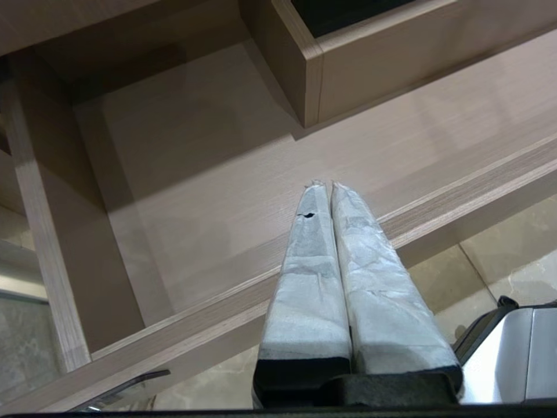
**How far away from the viewer does the point at (x=24, y=245) sit?**
Close to 17.2 inches.

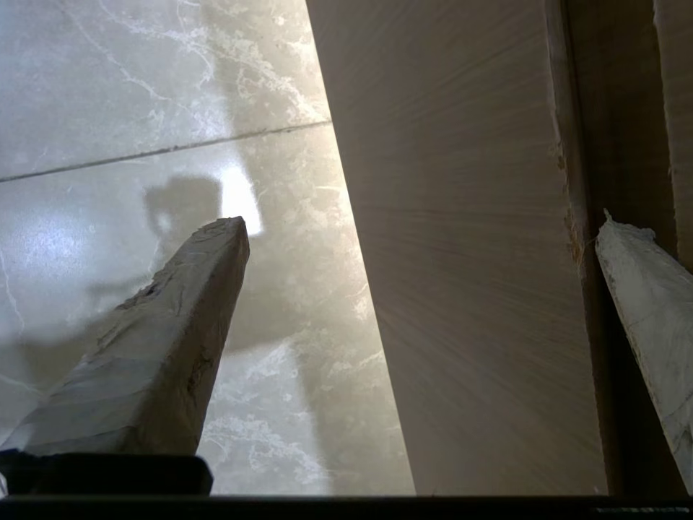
**How far away from the viewer does the point at (x=379, y=469) sit?**
Close to 25.0 inches.

